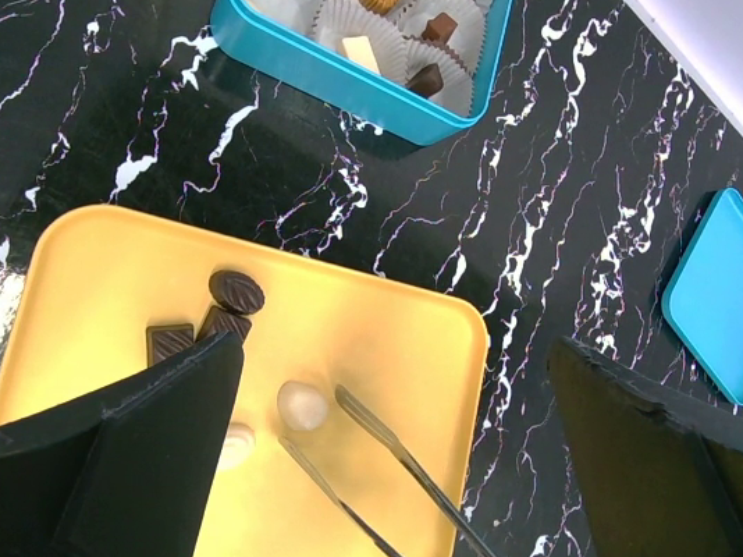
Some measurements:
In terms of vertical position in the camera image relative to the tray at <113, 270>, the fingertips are further down.
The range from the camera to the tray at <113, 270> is 12.3 in.
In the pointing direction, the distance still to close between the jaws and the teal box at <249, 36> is 9.3 in.
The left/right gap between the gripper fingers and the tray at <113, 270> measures 6.5 in to the left.
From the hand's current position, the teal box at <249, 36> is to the left.
